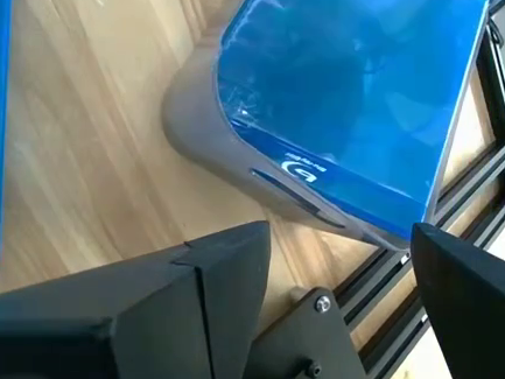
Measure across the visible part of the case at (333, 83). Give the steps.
Physical span: about 14.5 cm
Edges: (200, 49), (458, 116)
Span in pixels = sqrt((458 - 200)^2 + (116 - 49)^2) = 267 px
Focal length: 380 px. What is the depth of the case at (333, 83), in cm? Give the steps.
Distance = focal length * physical span / span in pixels = 380 * 14.5 / 267 = 20.6 cm
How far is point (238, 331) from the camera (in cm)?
7.5
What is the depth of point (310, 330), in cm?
22.6
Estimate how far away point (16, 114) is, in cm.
15.7
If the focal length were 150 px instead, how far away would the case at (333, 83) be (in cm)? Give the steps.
Distance = focal length * physical span / span in pixels = 150 * 14.5 / 267 = 8.1 cm
